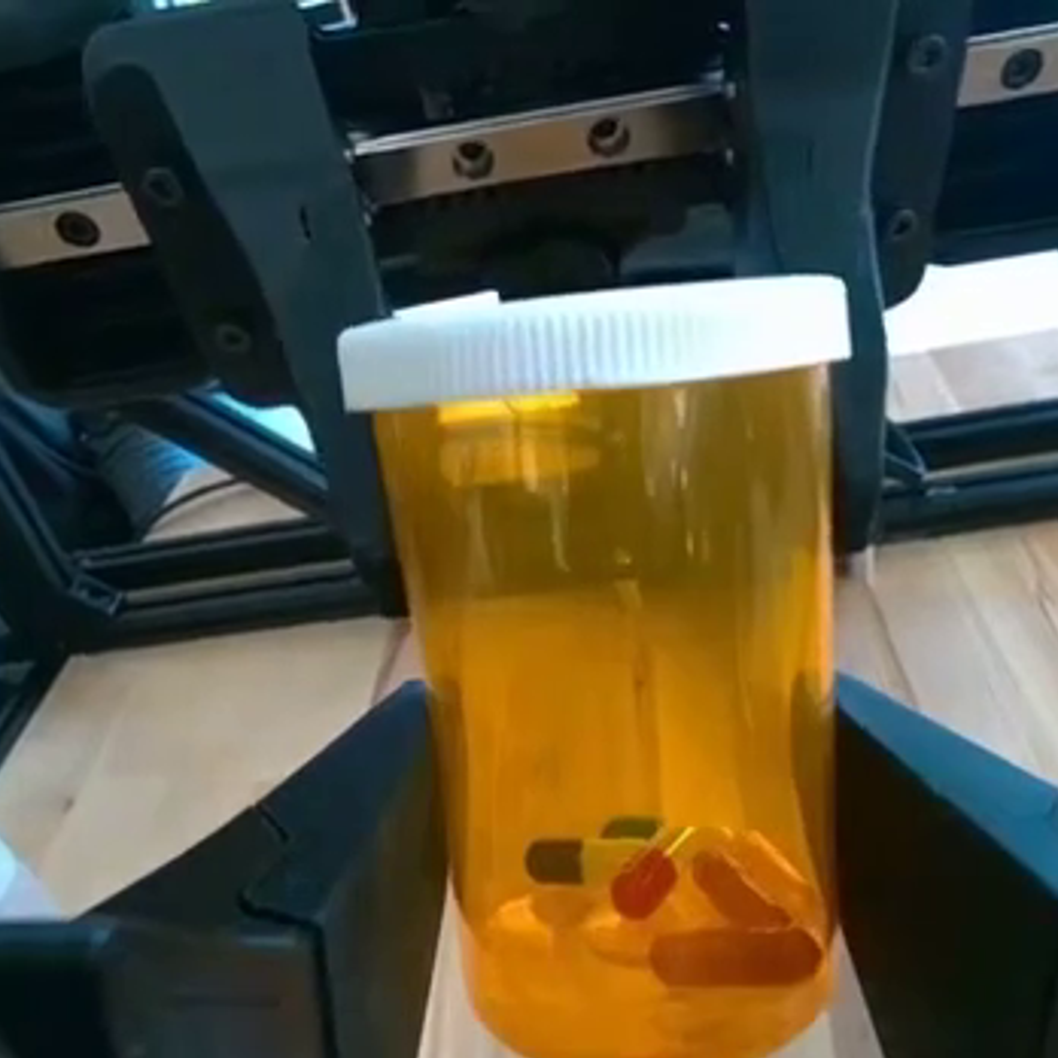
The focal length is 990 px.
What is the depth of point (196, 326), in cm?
14.5
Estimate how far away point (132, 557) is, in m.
0.549
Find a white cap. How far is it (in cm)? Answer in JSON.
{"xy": [761, 323], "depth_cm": 8.1}
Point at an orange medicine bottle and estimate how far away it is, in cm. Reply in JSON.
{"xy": [600, 421], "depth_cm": 8.0}
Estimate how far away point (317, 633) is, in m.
0.503
